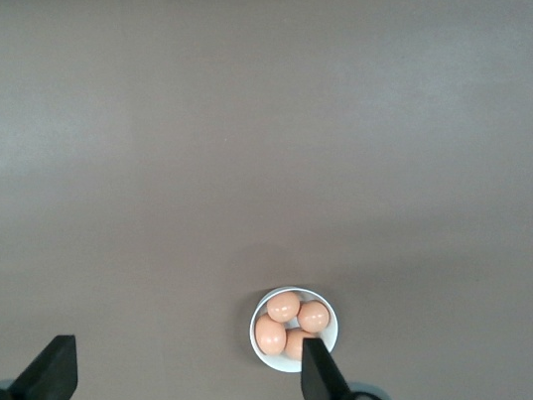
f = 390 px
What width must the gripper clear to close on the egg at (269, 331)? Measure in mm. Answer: 40 millimeters.
